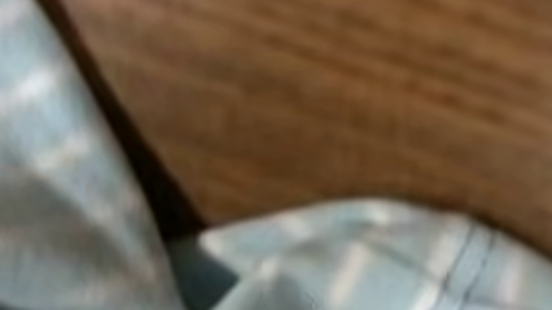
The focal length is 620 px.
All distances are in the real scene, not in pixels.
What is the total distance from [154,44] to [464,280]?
0.178ft

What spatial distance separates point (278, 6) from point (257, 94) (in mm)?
12

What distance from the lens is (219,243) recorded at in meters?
0.09

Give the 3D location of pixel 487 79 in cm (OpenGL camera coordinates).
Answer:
(2.8, 1.0, -8.0)

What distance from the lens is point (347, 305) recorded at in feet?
0.29

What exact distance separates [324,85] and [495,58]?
0.074 feet

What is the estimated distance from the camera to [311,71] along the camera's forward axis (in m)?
0.08

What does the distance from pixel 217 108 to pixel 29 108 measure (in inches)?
0.99

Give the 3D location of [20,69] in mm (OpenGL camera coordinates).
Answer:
(-34, 11, -85)

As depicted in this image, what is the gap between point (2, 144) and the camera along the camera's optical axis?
0.09 meters

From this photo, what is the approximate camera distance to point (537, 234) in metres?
0.09

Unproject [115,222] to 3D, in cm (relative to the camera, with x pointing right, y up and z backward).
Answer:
(-2.2, -0.9, -8.8)

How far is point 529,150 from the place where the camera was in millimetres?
82

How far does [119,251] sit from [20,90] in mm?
26

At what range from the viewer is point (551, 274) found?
85mm

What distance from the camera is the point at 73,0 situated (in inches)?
3.42

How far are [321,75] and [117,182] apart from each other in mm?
32

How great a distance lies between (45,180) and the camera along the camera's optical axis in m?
0.09
